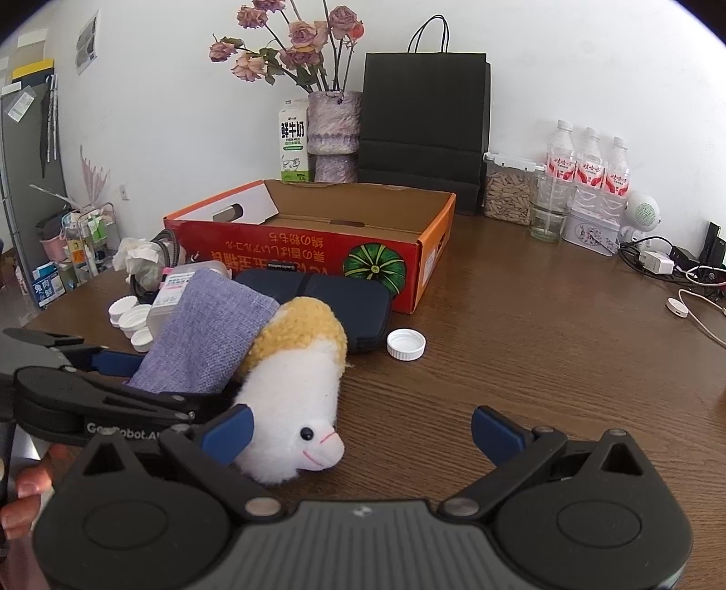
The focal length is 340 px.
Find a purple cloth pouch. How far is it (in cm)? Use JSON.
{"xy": [218, 318], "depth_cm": 20.9}
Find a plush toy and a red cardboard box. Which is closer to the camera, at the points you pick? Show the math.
Plush toy: at (291, 371), depth ≈ 17.7 cm
Red cardboard box: at (379, 228), depth ≈ 50.9 cm
Compare the depths: 17.7 < 50.9
Answer: plush toy
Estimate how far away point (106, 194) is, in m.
1.366
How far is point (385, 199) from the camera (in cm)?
48.3
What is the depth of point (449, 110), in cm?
51.5
